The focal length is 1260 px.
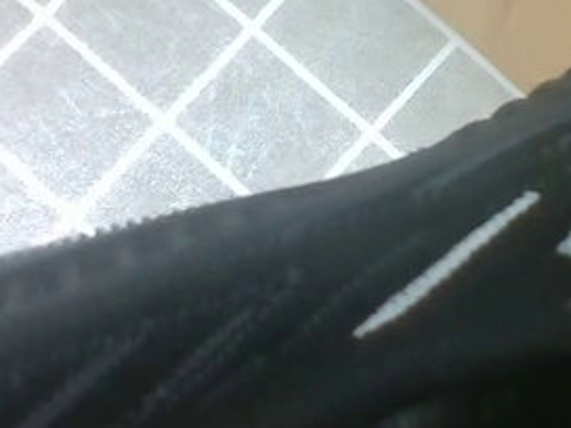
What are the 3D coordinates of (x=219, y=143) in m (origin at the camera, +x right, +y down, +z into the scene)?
(-0.020, -0.021, 0.386)

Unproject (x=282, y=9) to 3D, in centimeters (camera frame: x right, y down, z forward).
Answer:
(-0.1, -6.3, 39.2)

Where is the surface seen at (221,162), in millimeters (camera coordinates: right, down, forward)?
(-19, -16, 385)

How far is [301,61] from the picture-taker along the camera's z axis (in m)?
0.389

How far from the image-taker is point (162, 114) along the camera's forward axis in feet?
1.276

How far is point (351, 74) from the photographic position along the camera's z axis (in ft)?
1.271

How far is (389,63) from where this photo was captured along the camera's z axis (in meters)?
0.387

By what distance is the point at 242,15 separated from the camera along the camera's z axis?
0.392 metres

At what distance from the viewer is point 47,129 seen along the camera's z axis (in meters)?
0.390

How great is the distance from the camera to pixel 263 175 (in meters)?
0.384

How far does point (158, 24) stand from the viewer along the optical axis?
15.49 inches

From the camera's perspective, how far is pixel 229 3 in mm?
393
